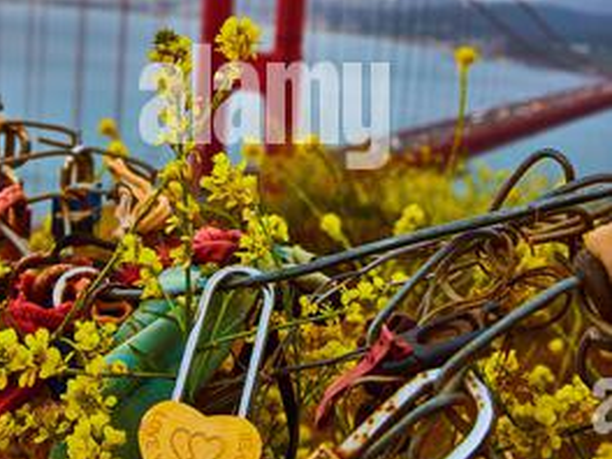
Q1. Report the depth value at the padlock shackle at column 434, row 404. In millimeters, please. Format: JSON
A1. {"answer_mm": 436}

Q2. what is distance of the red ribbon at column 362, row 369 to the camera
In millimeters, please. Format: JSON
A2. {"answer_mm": 467}

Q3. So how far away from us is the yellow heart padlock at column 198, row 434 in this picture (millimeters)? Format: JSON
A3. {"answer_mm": 479}

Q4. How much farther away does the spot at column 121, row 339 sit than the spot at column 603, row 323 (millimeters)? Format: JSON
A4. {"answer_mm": 71}

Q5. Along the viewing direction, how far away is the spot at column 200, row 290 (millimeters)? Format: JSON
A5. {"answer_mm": 533}

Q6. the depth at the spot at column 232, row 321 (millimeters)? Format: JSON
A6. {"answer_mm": 531}

